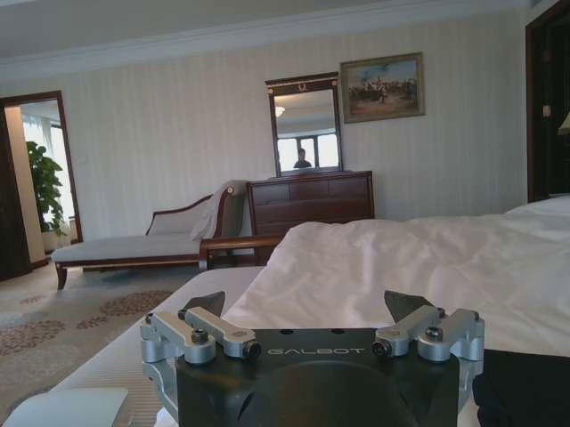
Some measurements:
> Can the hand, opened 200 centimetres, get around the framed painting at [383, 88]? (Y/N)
Y
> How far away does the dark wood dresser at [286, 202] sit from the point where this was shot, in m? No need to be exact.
approximately 3.30 metres
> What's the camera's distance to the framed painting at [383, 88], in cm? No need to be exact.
approximately 353 centimetres
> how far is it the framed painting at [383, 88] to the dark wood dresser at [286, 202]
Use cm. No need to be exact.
approximately 154 centimetres
